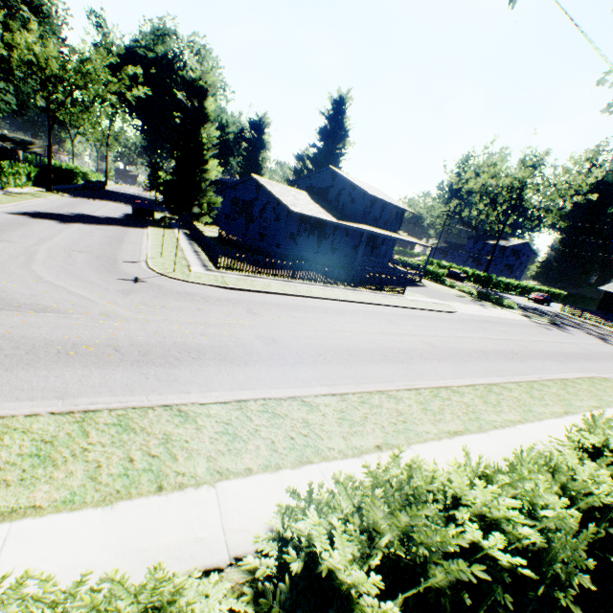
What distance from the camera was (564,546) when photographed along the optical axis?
393 cm

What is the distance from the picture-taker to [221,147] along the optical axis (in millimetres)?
60781

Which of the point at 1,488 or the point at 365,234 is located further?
the point at 365,234

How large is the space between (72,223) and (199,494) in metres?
23.8

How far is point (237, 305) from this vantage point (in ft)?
42.3

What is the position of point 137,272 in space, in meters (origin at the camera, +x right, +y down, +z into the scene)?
(-7.64, -1.54, 13.85)

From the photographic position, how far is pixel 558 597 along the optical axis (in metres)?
3.71

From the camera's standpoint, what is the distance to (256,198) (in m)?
28.8

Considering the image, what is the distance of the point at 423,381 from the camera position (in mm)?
10008

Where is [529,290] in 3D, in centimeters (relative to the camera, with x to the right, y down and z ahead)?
(4137, -294, 5694)

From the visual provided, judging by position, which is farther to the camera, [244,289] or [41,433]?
[244,289]

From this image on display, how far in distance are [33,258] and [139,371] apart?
9.72 meters

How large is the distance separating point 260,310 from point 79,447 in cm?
865

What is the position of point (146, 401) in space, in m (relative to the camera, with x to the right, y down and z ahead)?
(-3.06, 1.82, 5.84)

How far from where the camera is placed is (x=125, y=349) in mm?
7617

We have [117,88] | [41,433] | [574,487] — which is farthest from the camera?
[117,88]

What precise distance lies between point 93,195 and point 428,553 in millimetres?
55239

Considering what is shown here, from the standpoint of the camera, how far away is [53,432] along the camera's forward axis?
15.4 feet

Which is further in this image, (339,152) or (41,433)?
(339,152)

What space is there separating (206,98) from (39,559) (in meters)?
37.6

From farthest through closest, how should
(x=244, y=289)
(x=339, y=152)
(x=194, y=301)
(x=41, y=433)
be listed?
(x=339, y=152), (x=244, y=289), (x=194, y=301), (x=41, y=433)

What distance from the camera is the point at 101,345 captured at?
7.52 metres

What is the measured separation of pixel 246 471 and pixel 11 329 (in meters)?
6.83
